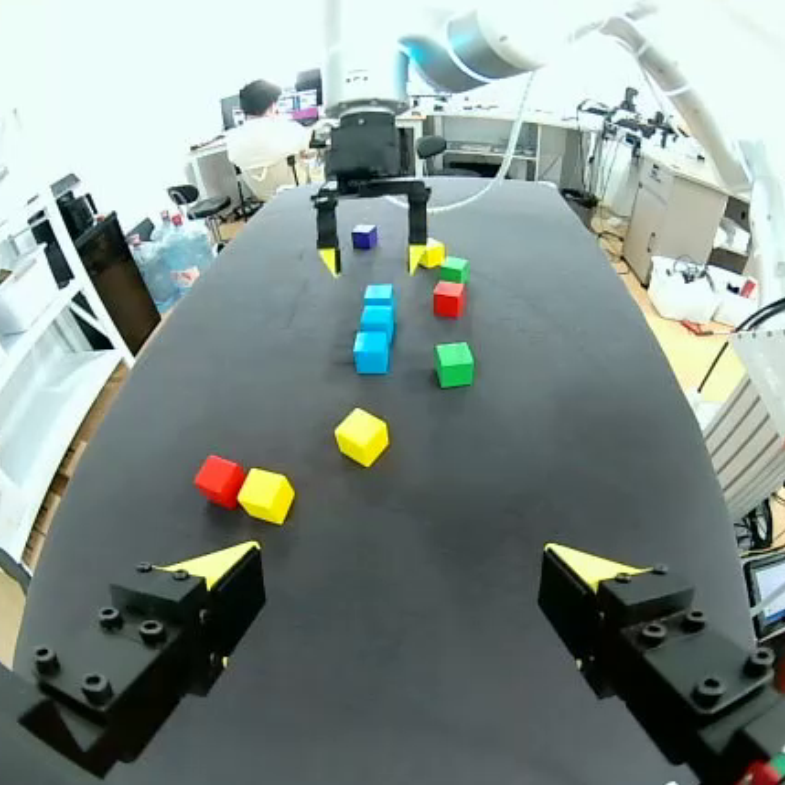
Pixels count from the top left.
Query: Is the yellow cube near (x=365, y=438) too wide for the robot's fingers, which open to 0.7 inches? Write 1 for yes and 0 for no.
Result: 1
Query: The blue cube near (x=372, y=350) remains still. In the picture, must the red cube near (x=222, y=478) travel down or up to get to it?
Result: Up.
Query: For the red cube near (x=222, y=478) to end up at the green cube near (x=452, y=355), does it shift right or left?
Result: Right.
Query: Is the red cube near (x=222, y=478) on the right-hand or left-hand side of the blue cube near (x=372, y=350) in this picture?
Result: Left.
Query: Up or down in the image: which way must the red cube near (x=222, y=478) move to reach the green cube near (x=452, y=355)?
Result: Up.
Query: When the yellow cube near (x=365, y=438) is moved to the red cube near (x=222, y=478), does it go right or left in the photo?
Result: Left.
